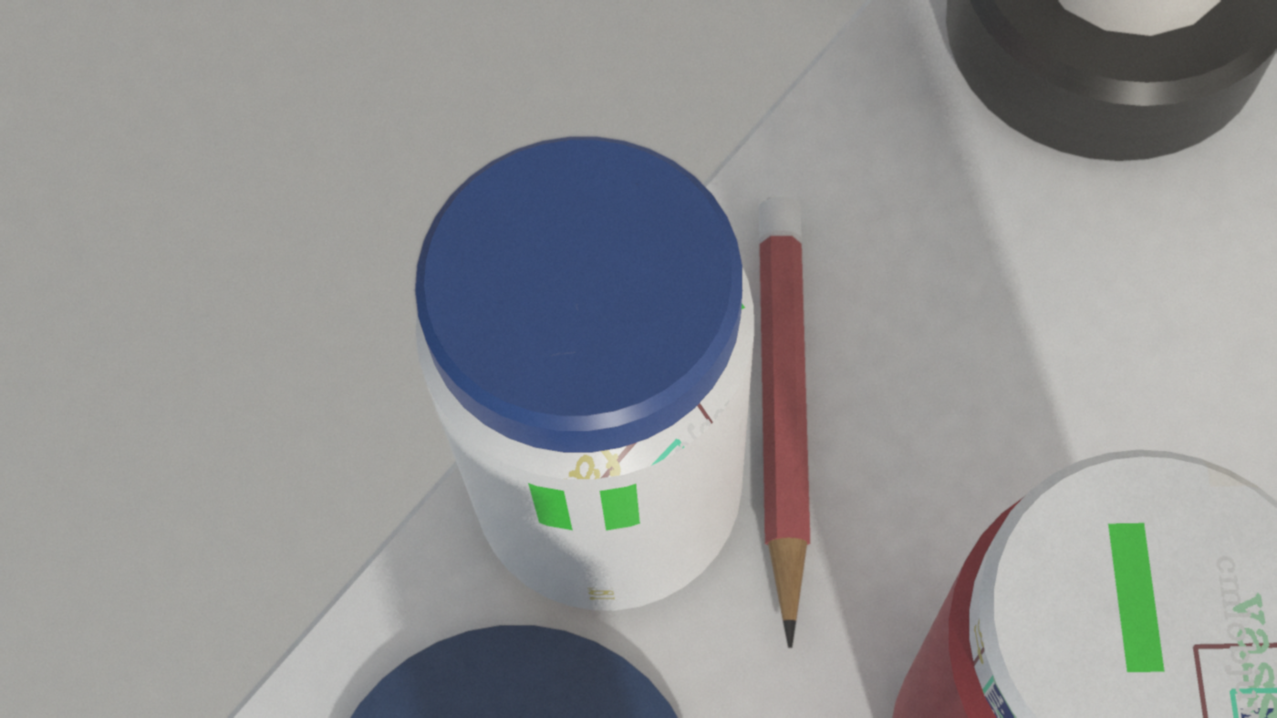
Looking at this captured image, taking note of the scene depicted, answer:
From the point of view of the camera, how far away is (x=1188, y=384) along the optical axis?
416 mm

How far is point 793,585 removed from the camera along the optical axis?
39.0 centimetres

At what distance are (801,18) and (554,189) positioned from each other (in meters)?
1.244

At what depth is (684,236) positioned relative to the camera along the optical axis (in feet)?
0.997

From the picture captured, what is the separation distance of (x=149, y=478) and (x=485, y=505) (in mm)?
1070

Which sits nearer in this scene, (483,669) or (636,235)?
(636,235)

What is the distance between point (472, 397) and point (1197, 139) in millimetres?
232

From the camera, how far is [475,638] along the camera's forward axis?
0.392 metres

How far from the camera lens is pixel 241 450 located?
136.3cm

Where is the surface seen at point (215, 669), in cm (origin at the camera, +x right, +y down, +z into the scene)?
(-32.4, 23.8, 129.2)

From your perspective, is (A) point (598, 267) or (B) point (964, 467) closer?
(A) point (598, 267)

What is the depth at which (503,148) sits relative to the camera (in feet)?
4.813

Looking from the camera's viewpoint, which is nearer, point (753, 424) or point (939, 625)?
point (939, 625)

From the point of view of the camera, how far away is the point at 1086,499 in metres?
0.279

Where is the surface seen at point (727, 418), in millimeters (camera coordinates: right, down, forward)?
(17, 11, 319)

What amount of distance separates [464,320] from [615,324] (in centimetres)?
2.7

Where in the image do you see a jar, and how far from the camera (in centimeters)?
[590, 365], 29.4 centimeters

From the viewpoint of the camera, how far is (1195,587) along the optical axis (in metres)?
0.273
